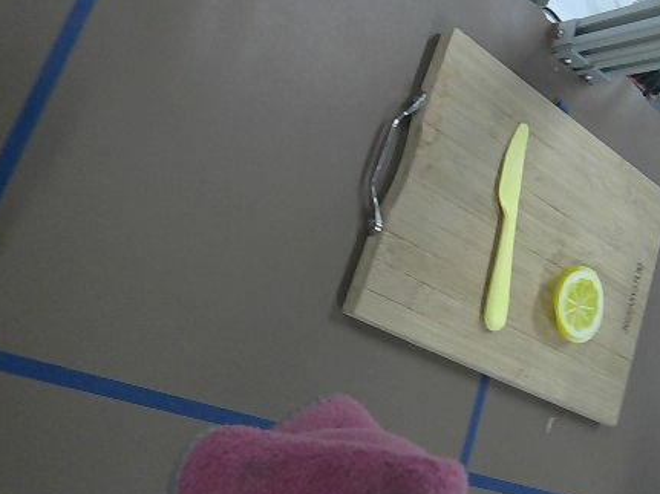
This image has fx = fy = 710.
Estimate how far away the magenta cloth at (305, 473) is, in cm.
17.1
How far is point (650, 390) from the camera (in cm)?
72.1
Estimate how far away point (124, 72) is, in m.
0.424
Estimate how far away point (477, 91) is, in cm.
57.2
